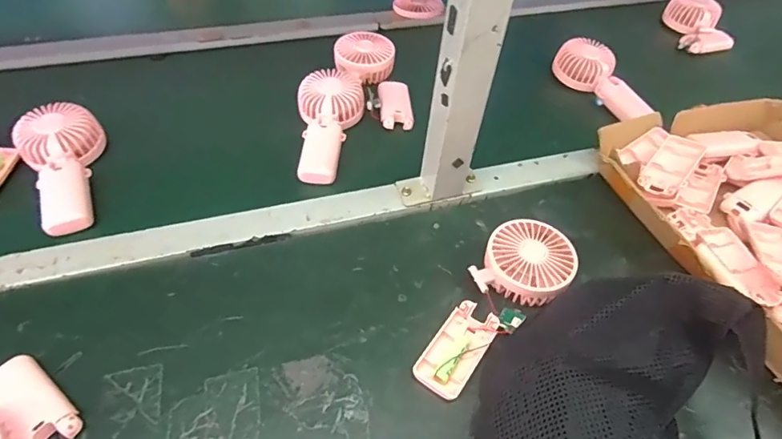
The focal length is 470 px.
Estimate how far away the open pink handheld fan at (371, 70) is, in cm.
67.6
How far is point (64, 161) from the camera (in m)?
0.51
